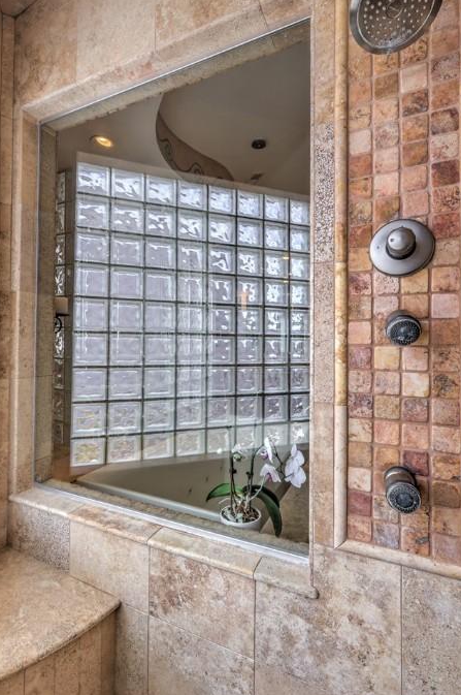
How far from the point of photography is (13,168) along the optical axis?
4.52 feet

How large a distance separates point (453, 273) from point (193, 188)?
1385mm

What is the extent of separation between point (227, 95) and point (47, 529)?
1.74 meters

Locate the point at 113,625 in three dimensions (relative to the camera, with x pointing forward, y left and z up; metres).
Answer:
(1.12, 0.36, -0.86)

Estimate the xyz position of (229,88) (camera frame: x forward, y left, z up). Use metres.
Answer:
(1.31, 0.00, 0.95)

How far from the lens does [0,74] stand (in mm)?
1355

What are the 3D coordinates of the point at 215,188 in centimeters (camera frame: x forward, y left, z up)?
(176, 8, 78)

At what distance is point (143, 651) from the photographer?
1.08 m

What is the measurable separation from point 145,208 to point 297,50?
0.97 meters

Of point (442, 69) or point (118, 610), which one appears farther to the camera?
point (118, 610)

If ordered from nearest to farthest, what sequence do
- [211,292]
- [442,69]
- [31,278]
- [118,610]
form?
[442,69], [118,610], [31,278], [211,292]

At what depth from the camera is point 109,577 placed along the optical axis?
1147 mm

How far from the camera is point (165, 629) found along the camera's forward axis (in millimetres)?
1049

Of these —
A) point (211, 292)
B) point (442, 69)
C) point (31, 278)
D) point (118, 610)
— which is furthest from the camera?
point (211, 292)

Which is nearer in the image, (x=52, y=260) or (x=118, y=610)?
(x=118, y=610)

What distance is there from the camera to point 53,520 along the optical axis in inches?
50.4

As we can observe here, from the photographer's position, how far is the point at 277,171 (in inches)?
58.6

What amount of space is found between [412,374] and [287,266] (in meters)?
0.76

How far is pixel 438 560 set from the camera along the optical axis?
2.48 ft

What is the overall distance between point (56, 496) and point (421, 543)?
122cm

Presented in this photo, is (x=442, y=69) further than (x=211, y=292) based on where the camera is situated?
No

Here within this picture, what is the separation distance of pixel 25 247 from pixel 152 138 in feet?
2.44

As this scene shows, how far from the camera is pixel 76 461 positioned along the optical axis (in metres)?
1.56
